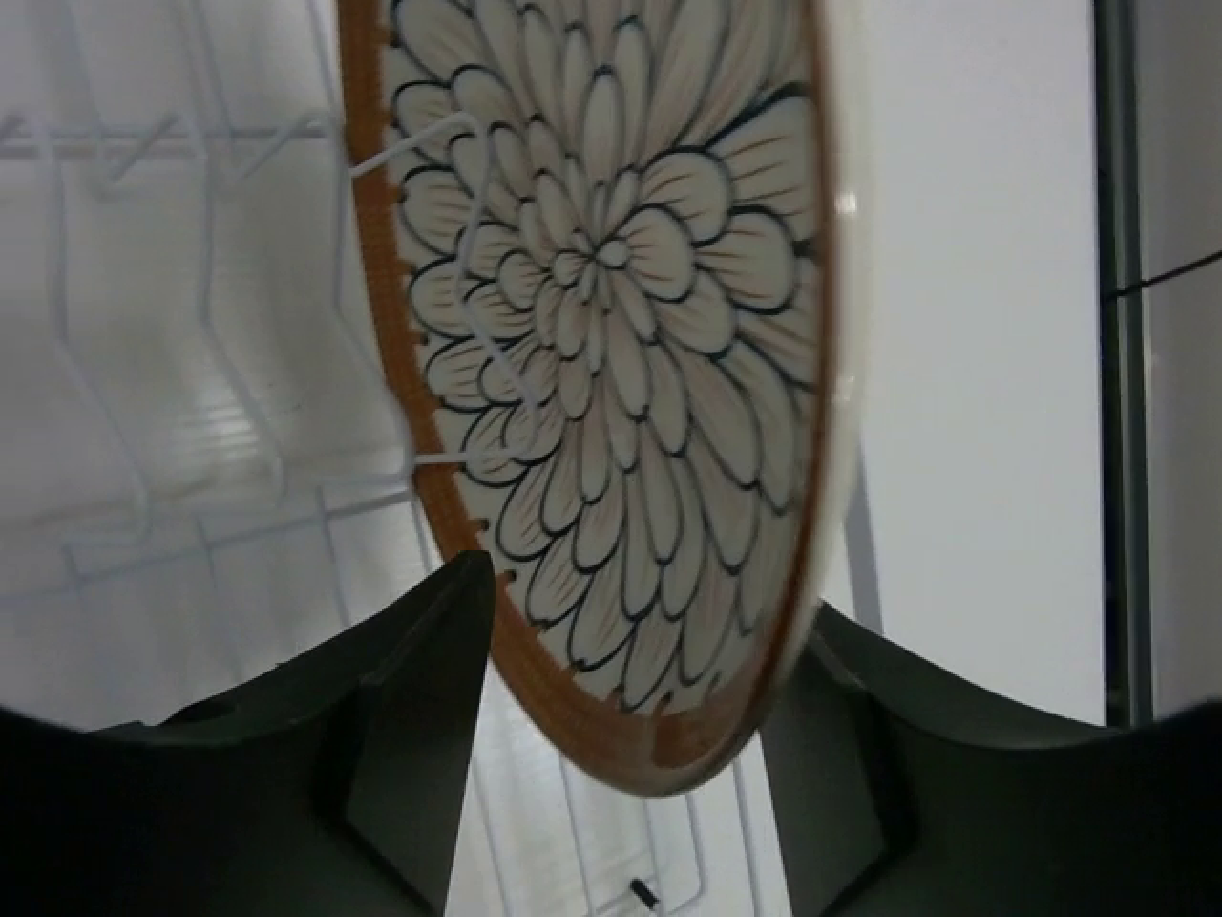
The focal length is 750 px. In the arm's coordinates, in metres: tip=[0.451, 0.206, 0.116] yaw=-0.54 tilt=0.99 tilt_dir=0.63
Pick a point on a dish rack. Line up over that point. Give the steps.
Dish rack: pixel (210, 511)
Where the gripper would land: (610, 576)
Gap right in the image ≈ -0.066 m
Gap up in the image ≈ 0.011 m
Image right, in the arm's axes = (cos(yaw), sin(yaw)) = (cos(-0.54), sin(-0.54)) = (0.858, -0.514)
Image up, in the arm's axes = (-sin(yaw), cos(yaw)) = (0.514, 0.858)
Move = gap right · image right + gap up · image up = -0.066 · (0.858, -0.514) + 0.011 · (0.514, 0.858) = (-0.051, 0.043) m
Goal = tip + move = (0.451, 0.206) + (-0.051, 0.043) = (0.400, 0.249) m
Distance to move = √((-0.051)² + 0.043²) = 0.067 m
Lined up to begin with (within 0.02 m)? 0.067 ≥ 0.02, so no
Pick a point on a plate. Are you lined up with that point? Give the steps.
Plate: pixel (655, 421)
Where the gripper would land: (610, 576)
Gap right in the image ≈ -0.006 m (measured parallel to the ground, though from here the point appears right of the landing spot)
Gap up in the image ≈ 0.029 m
Image right, in the arm's axes = (cos(yaw), sin(yaw)) = (cos(-0.54), sin(-0.54)) = (0.858, -0.514)
Image up, in the arm's axes = (-sin(yaw), cos(yaw)) = (0.514, 0.858)
Move = gap right · image right + gap up · image up = -0.006 · (0.858, -0.514) + 0.029 · (0.514, 0.858) = (0.010, 0.028) m
Goal = tip + move = (0.451, 0.206) + (0.010, 0.028) = (0.461, 0.234) m
Distance to move = √(0.010² + 0.028²) = 0.030 m
Lined up (within 0.02 m)? 0.030 ≥ 0.02, so no
